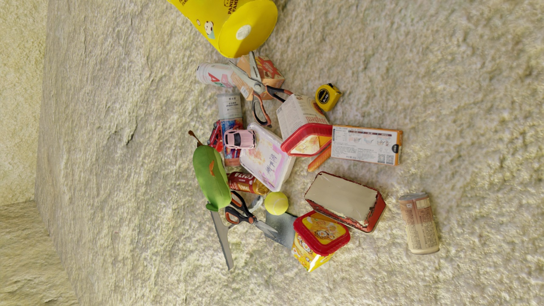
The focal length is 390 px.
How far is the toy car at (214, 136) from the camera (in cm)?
121.9
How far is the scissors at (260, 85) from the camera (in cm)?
97.8
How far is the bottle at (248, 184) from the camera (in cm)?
115.4
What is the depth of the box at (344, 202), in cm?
87.2
